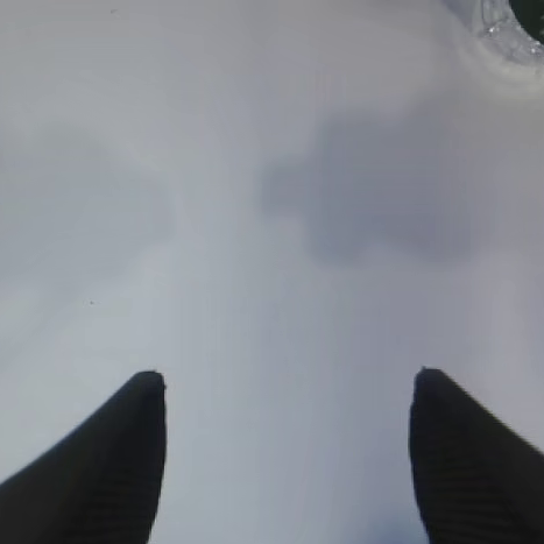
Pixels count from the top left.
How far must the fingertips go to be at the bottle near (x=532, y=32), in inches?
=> 7.4
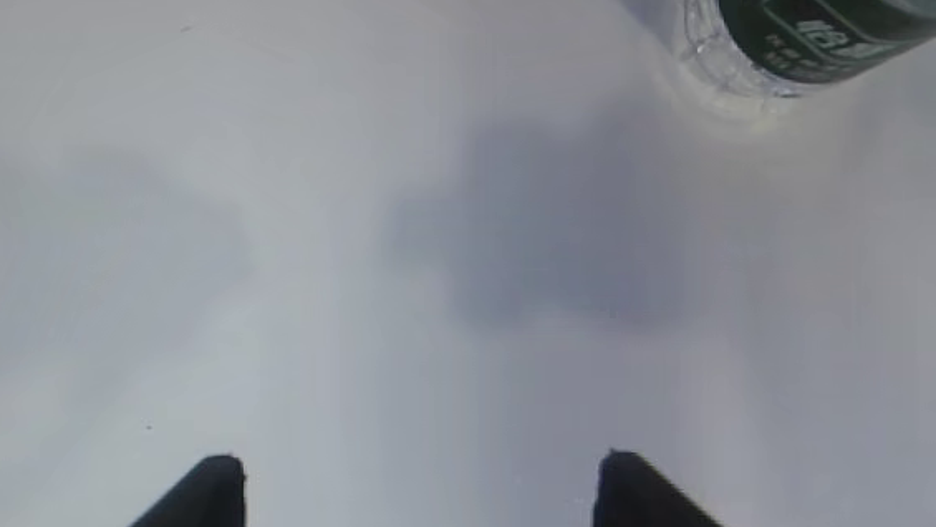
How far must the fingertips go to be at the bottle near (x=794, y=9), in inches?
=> 6.7
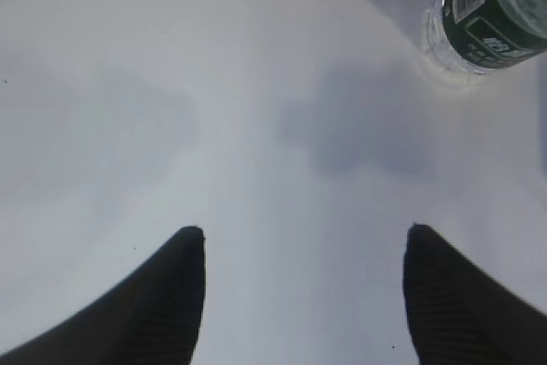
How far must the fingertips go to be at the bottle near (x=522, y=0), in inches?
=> 6.0
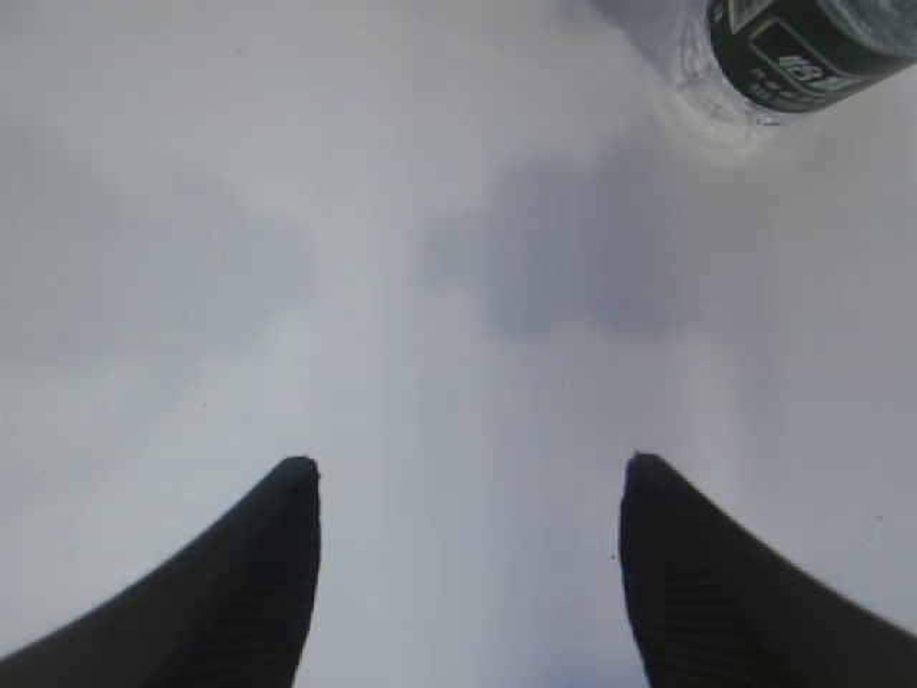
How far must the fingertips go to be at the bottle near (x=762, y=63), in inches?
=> 6.9
